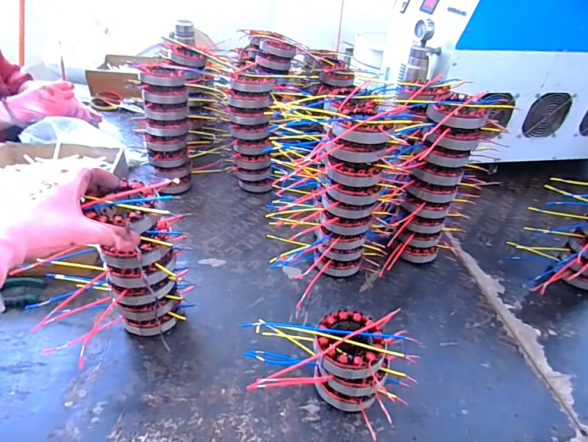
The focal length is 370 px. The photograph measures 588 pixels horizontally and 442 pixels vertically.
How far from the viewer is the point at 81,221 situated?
384 millimetres

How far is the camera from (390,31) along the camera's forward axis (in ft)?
3.41

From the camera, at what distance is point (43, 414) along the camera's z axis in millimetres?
445

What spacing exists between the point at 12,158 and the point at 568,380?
1035 millimetres

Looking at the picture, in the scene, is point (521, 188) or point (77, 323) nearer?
point (77, 323)

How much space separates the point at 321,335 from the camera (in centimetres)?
46.2

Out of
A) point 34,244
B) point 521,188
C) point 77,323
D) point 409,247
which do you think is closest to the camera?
point 34,244

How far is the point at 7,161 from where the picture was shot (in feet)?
2.42

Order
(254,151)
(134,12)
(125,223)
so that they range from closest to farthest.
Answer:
(125,223)
(254,151)
(134,12)

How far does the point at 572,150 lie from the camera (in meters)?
0.99

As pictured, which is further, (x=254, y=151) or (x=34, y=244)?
(x=254, y=151)

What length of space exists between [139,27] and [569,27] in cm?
177.1

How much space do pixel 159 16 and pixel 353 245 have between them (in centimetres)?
174.0

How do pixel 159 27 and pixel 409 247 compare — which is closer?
pixel 409 247

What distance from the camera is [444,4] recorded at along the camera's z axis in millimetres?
825

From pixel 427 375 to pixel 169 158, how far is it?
2.079 ft

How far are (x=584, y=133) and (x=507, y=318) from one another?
64.1cm

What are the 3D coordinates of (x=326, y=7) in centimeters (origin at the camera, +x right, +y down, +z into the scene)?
(14.5, -95.9, 168.5)

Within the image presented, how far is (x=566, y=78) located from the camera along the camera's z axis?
33.47 inches

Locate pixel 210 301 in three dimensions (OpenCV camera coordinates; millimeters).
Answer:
(-135, 129, 604)

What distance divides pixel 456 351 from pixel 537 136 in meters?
0.67

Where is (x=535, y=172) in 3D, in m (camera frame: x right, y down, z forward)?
(0.677, -0.137, 1.050)

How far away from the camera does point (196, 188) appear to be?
862 mm
